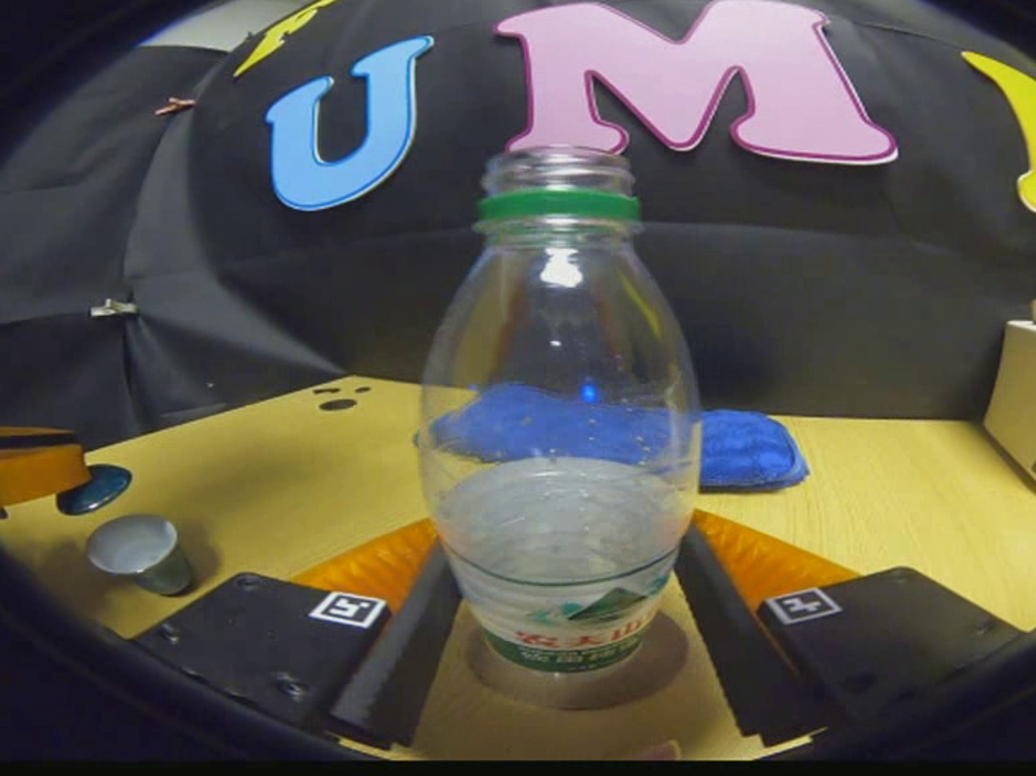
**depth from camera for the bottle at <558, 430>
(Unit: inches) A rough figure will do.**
About 3 in.

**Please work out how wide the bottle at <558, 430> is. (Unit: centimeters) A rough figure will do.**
About 6 cm.

